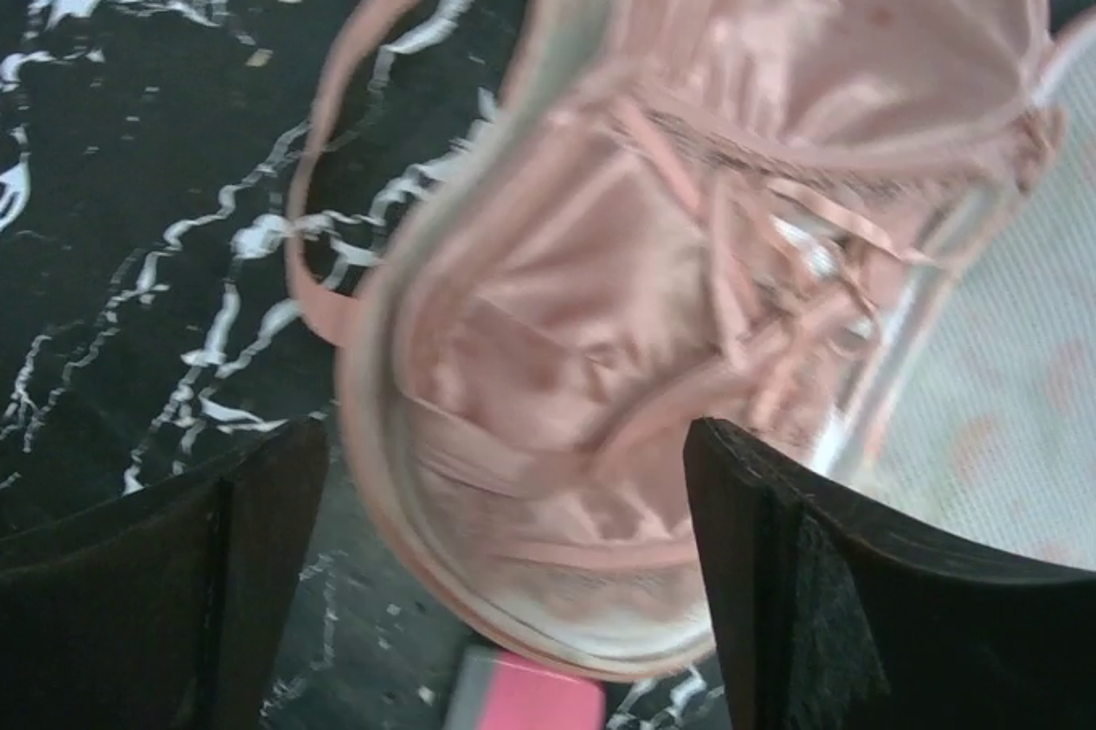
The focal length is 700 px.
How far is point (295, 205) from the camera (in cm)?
25.0
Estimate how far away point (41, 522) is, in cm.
24.7
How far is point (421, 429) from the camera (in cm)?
21.4
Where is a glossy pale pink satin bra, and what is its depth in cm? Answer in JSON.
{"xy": [700, 239], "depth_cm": 22.4}
